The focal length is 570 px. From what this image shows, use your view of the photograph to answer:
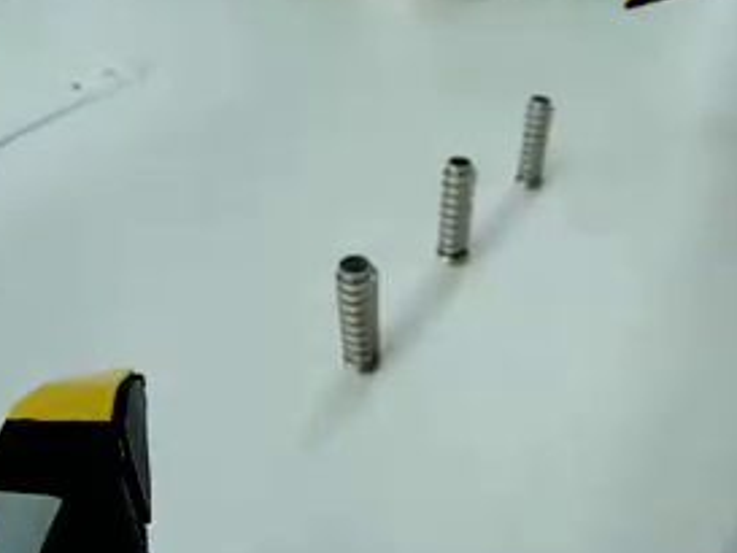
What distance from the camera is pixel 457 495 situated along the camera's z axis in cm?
20.4

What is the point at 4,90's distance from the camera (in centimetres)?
45.1

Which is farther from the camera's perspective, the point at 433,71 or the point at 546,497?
the point at 433,71

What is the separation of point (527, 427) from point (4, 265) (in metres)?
0.290

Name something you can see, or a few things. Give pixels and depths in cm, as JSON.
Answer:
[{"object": "coiled spring", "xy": [357, 314], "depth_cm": 22.0}]

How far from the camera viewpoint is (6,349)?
247 mm

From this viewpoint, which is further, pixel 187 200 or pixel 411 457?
pixel 187 200

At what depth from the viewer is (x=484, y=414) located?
9.01 inches

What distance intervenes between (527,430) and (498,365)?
35mm

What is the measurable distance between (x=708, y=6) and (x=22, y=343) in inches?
34.14

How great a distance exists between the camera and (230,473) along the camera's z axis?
8.33 inches

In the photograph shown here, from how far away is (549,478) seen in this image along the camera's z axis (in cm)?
20.5

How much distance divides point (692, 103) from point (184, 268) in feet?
1.373

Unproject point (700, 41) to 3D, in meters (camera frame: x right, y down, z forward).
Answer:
(0.379, -0.257, 0.533)

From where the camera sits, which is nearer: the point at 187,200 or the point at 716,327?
the point at 716,327

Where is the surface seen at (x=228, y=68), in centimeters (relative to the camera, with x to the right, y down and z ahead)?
(-12.8, -17.6, 46.9)

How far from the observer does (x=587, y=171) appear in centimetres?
35.1

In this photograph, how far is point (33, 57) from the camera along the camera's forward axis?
505 millimetres
